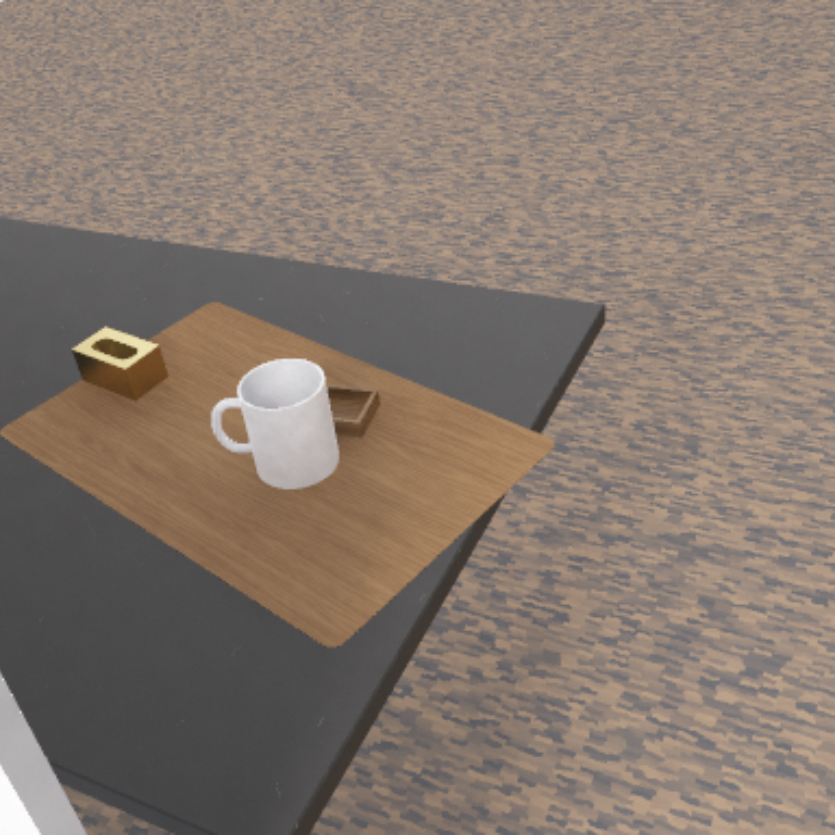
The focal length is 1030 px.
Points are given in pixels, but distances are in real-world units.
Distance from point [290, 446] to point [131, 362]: 286 mm
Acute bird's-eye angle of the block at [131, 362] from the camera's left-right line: 34°
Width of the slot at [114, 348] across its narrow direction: 27 mm
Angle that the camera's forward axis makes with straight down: 53°
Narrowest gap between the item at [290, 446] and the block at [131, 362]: 187 mm
